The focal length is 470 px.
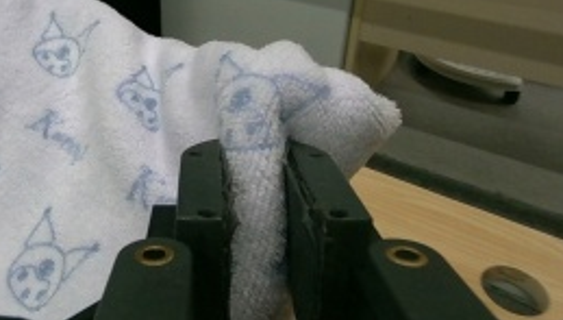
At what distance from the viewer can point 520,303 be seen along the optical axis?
1.326 feet

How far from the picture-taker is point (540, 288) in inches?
16.46

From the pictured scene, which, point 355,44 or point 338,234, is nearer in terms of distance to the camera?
point 338,234

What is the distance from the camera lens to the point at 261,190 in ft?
0.31

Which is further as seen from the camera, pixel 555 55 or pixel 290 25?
pixel 290 25

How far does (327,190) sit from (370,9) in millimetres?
1404

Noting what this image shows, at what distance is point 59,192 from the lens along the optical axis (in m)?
0.12

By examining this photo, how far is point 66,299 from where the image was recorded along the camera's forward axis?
0.308 feet

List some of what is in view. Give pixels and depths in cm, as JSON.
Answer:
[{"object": "towel", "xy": [255, 183], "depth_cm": 9.5}]

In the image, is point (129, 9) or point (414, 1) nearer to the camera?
point (414, 1)

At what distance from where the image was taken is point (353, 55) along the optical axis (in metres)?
1.49

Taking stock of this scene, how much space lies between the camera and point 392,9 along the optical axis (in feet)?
4.50

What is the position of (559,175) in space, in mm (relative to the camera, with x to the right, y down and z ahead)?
(798, 43, 1507)

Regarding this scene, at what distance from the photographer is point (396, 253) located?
7.6cm

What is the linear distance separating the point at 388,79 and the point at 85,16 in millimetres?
1841

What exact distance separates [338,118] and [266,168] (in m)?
0.02

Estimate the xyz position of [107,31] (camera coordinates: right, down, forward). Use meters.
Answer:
(-0.061, -0.045, 0.158)

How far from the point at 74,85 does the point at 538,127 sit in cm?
180.3
